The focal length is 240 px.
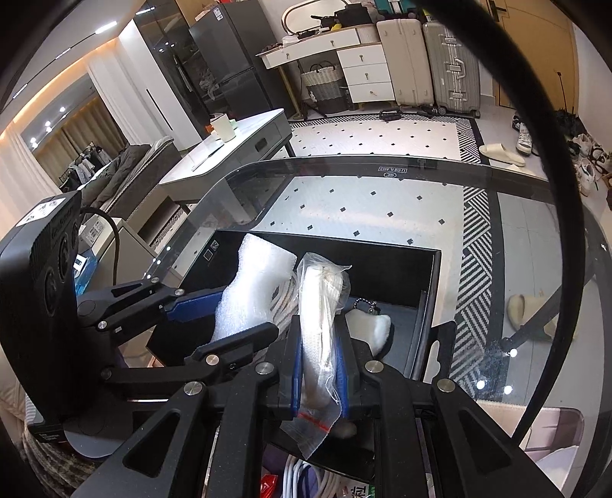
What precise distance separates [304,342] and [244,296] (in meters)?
0.063

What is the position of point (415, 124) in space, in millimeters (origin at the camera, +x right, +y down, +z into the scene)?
(627, -895, 1206)

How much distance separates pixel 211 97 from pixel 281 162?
241.2cm

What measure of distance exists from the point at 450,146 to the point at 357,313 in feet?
4.072

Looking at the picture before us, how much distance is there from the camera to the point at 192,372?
9.3cm

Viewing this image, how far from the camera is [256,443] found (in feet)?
0.157

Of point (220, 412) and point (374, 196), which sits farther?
point (374, 196)

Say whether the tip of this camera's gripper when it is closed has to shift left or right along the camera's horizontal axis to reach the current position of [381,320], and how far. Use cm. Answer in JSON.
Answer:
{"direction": "right", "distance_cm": 4.3}

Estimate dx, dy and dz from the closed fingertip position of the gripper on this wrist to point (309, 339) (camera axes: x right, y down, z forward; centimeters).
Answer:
(-0.5, -0.4, -3.0)

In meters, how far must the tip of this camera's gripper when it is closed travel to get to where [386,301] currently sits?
0.068

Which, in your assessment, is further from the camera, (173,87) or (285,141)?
(173,87)

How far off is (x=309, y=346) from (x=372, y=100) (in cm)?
188.1

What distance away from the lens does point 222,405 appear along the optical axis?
0.063 m

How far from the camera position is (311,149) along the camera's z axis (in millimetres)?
1338

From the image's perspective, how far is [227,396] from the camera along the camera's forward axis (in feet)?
0.221

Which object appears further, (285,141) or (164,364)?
(285,141)

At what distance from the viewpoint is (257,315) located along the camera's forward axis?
5.65 inches

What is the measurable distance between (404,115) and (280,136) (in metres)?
0.957

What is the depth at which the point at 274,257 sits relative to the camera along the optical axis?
15.2 centimetres

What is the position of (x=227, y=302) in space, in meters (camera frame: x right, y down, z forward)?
(-0.061, 0.025, 0.148)

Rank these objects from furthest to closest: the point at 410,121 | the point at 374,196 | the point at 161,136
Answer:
the point at 161,136 > the point at 410,121 > the point at 374,196

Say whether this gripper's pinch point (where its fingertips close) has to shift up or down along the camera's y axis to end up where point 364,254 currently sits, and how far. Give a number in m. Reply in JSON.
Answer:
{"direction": "up", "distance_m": 0.043}

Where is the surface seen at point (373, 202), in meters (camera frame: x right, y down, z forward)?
(0.077, -0.086, 0.309)

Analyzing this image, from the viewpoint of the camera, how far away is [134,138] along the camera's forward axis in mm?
2154

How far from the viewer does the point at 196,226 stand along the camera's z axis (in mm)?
404

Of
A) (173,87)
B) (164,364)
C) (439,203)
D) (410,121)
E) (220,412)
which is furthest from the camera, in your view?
(173,87)

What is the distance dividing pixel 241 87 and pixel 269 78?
28.3 centimetres
